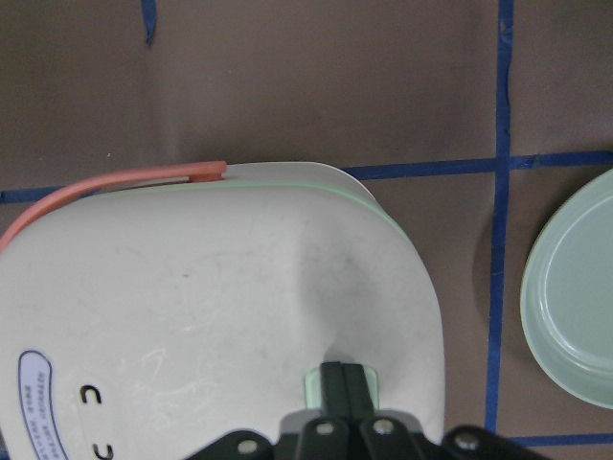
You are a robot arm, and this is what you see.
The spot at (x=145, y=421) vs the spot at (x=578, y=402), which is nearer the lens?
the spot at (x=145, y=421)
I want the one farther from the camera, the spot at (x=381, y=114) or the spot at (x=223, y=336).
the spot at (x=381, y=114)
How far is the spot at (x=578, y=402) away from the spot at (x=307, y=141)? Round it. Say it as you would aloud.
thirty-one centimetres
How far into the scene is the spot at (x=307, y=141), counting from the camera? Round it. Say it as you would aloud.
thirty-two centimetres
